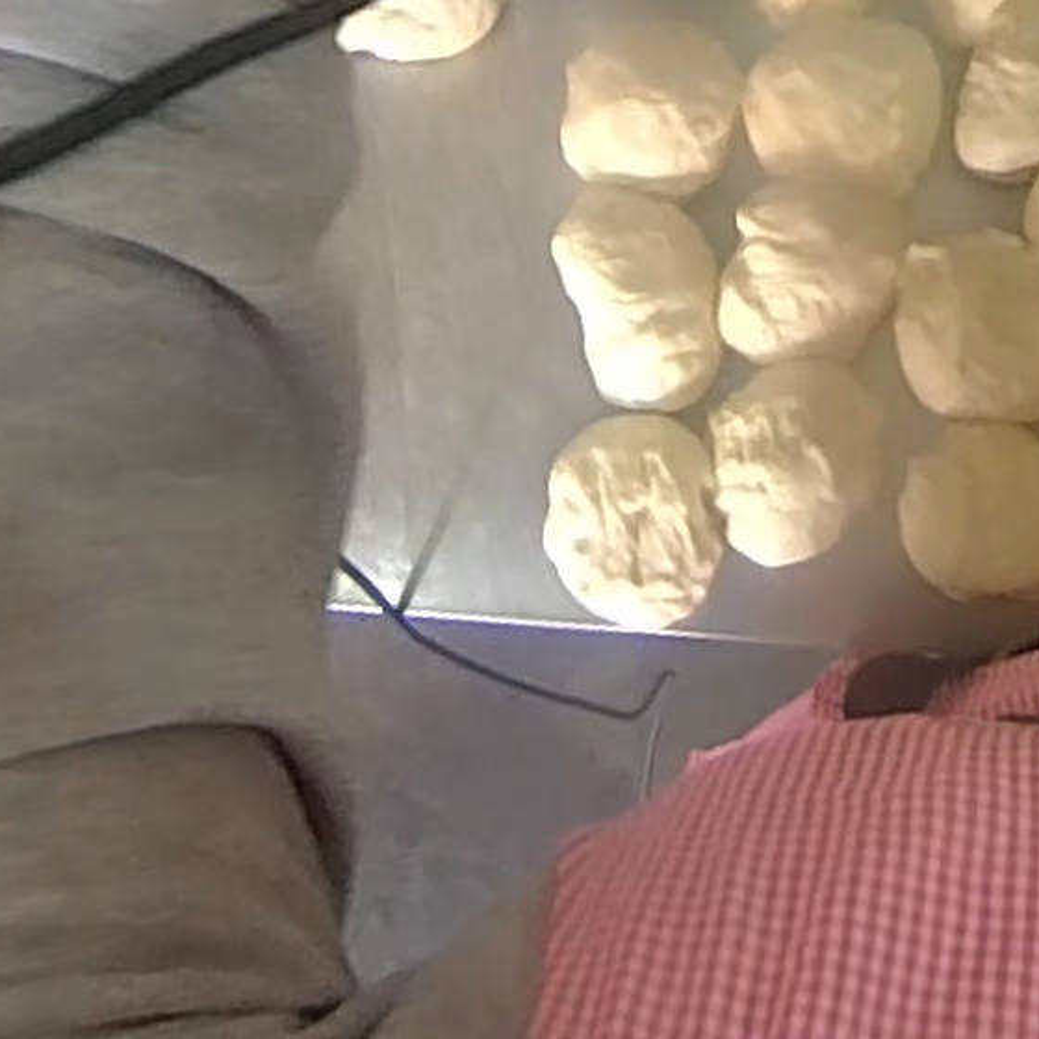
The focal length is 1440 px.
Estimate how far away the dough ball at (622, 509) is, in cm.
57.2
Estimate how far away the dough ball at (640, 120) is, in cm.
55.9
